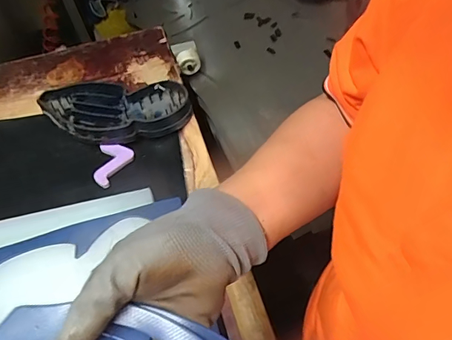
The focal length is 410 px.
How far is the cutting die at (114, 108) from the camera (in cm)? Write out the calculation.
Endpoints: (42, 112), (192, 108)
Real span: about 22.8 cm
Span in the image = sqrt((192 - 42)^2 + (112 - 108)^2) = 150 px
Distance = focal length * real span / span in the image = 410 * 22.8 / 150 = 62.3 cm
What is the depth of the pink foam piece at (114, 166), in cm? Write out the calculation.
Endpoints: (107, 144), (107, 188)
Real span: about 6.2 cm
Span in the image = 188 - 144 = 44 px
Distance = focal length * real span / span in the image = 410 * 6.2 / 44 = 57.8 cm
